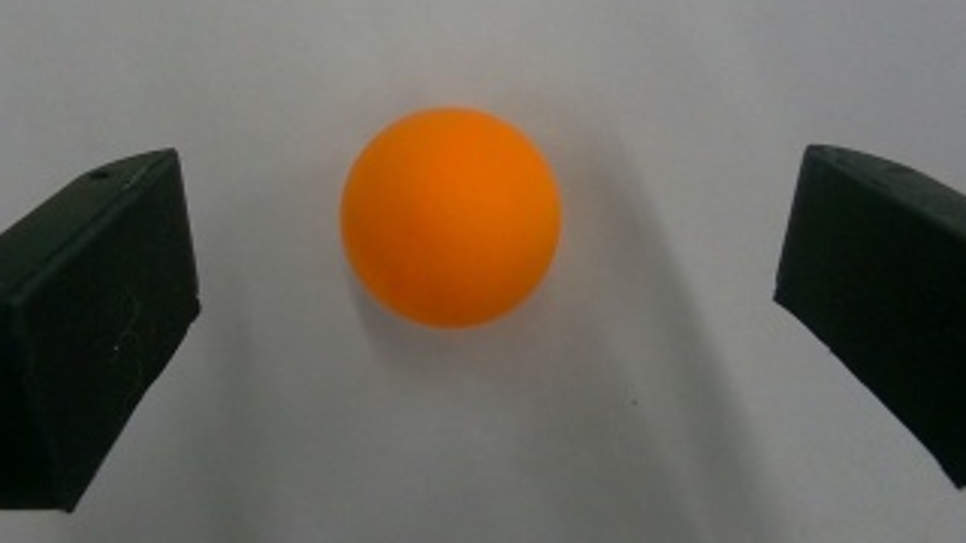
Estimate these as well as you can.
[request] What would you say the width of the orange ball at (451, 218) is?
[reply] 3.9 cm
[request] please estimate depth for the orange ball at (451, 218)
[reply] 10.6 cm
